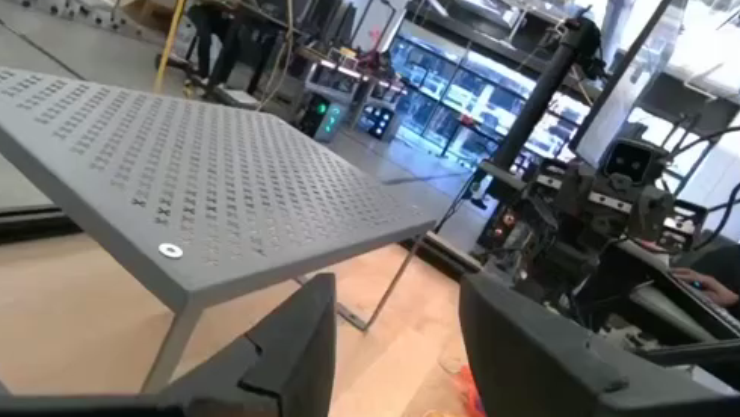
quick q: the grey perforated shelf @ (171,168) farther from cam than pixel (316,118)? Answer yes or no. No.
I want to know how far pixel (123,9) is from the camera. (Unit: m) Looks like 4.420 meters.
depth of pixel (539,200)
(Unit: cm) 60.6 centimeters, roughly.
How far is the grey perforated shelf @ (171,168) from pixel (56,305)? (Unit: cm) ~14.8 centimeters
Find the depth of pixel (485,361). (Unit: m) About 0.091 meters.
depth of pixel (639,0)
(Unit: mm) Pixel (639,0) sits about 3444 millimeters away.
